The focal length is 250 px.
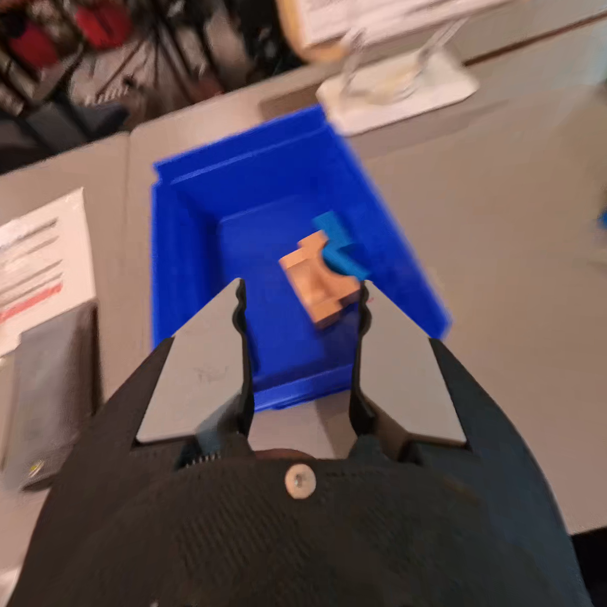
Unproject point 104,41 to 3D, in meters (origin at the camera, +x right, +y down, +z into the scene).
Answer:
(-2.076, -2.741, 2.661)

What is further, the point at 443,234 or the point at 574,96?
the point at 574,96

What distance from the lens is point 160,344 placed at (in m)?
0.087

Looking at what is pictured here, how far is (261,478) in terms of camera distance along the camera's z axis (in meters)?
0.050

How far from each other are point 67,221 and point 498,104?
0.728 metres

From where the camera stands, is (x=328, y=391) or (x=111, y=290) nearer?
(x=328, y=391)

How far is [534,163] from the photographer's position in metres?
0.331

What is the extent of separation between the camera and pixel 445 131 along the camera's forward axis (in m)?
0.381

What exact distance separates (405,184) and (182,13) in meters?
3.809

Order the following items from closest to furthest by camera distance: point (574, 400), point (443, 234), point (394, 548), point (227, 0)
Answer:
point (394, 548), point (574, 400), point (443, 234), point (227, 0)

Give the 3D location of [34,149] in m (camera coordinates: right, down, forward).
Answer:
(-1.016, -0.582, 0.964)

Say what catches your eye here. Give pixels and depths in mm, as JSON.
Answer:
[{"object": "blue bin", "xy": [184, 262], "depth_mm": 279}, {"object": "tan wooden arch block", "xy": [317, 285], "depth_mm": 292}, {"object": "blue block", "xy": [338, 244], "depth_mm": 309}]

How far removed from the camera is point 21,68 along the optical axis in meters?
1.698

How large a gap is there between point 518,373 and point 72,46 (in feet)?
16.047

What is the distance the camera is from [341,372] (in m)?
0.216

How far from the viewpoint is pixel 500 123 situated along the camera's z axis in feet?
1.210

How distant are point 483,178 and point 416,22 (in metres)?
0.193

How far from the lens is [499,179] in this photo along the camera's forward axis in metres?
0.330
